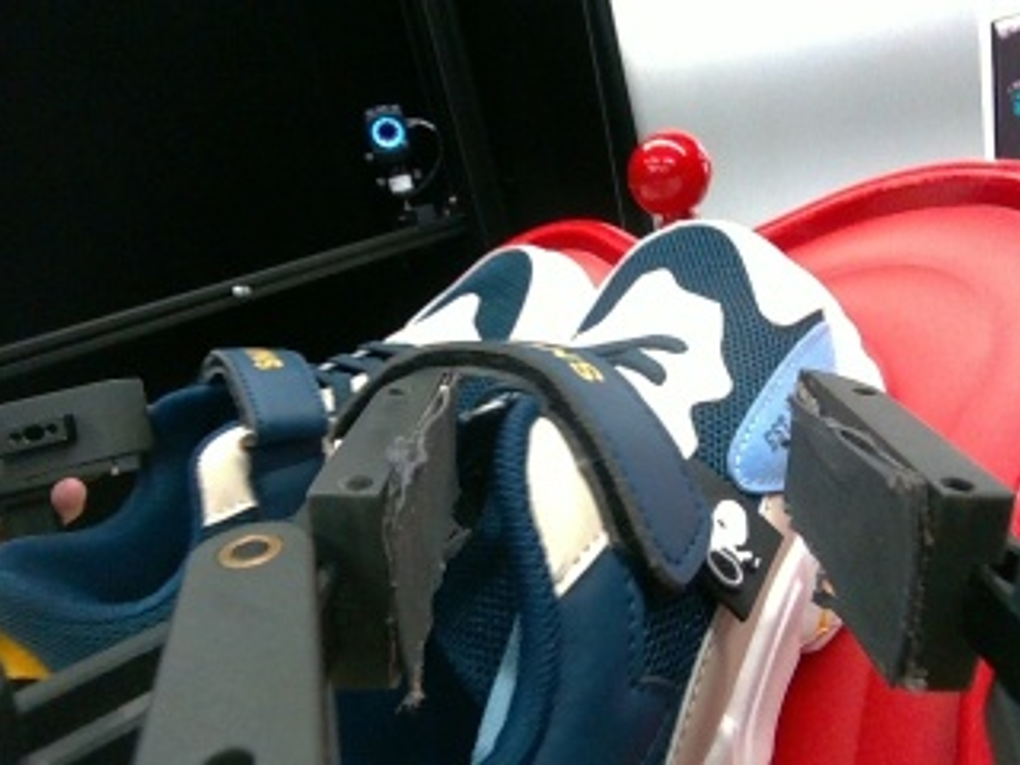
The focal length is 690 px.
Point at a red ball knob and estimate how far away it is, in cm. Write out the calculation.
Position in the image: (670, 160)
Edge pixels: (642, 205), (700, 146)
Span in the image = sqrt((700 - 642)^2 + (205 - 146)^2) = 83 px
Physical span ≈ 3.0 cm
Depth = focal length * physical span / span in the image = 690 * 3.0 / 83 = 24.9 cm
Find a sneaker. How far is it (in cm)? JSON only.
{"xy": [68, 591], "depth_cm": 18.4}
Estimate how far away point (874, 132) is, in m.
1.366
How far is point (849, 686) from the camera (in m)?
0.146
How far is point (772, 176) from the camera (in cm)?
151.2
